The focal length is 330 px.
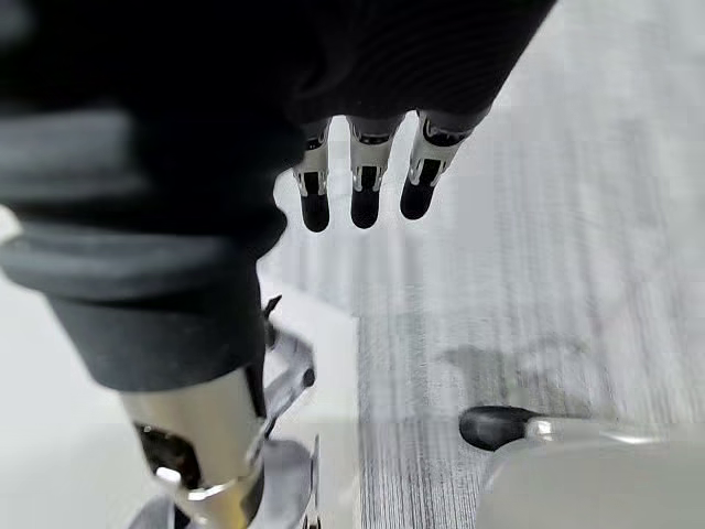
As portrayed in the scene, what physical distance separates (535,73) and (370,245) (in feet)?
1.381

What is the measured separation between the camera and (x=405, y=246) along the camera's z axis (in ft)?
1.979

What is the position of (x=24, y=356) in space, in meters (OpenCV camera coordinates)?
(-0.168, 0.042, 0.176)

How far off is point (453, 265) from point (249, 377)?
0.543 metres

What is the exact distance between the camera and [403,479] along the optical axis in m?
0.514

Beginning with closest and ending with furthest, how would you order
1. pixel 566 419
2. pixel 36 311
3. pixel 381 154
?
pixel 381 154 < pixel 36 311 < pixel 566 419

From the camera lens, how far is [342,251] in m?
0.650

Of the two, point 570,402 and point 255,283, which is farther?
point 570,402

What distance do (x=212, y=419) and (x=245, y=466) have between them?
21 millimetres

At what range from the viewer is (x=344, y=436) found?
0.521m

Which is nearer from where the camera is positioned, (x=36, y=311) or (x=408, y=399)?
(x=36, y=311)

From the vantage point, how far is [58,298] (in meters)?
0.048

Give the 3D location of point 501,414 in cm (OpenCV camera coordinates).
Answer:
(23.1, 19.8, 48.0)

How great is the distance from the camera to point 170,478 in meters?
0.069

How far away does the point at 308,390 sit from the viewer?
43.3 cm

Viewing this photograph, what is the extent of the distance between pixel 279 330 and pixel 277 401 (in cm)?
7.7

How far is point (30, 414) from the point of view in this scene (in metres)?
0.175

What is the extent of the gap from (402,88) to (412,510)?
590 millimetres

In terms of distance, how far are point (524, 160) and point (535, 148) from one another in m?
0.027

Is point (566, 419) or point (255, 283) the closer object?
point (255, 283)

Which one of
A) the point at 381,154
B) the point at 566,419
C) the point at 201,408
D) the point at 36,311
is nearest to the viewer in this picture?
the point at 201,408

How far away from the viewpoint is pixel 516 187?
559 mm

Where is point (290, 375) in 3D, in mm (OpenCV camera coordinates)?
(-61, 115, 394)
